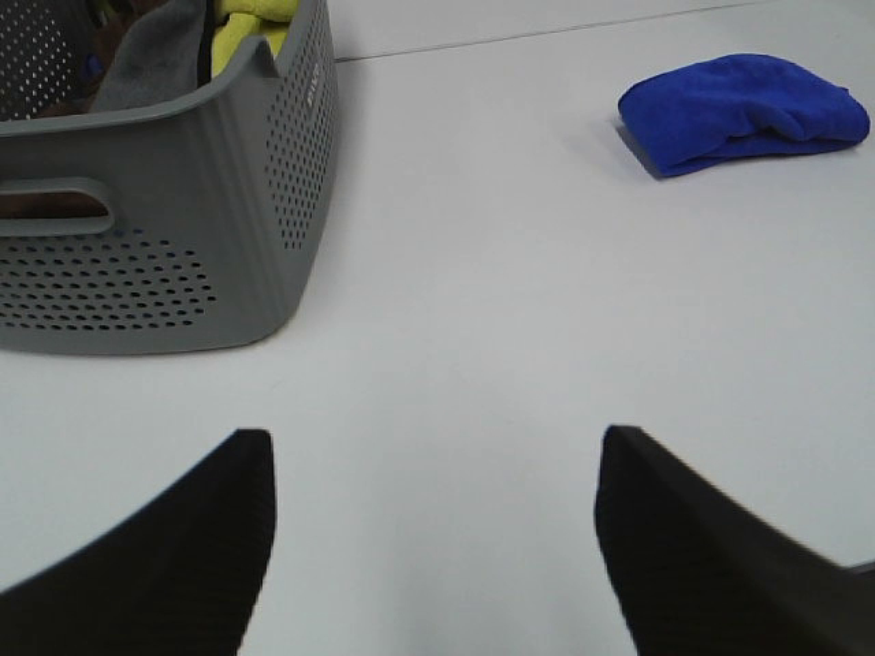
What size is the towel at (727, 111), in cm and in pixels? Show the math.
Actual span ≈ 17.8 cm
Endpoints: (628, 127), (848, 92)
Span in the image = √((848 − 628)² + (127 − 92)²) = 223 px
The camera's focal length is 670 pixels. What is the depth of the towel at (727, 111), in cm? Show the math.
Depth = focal length × actual span / span in the image = 670 × 17.8 / 223 = 53.5 cm
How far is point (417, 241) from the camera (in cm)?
51.9
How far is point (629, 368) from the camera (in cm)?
43.3
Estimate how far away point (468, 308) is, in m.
0.472
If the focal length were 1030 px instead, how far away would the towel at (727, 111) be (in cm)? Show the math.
Depth = focal length × actual span / span in the image = 1030 × 17.8 / 223 = 82.2 cm
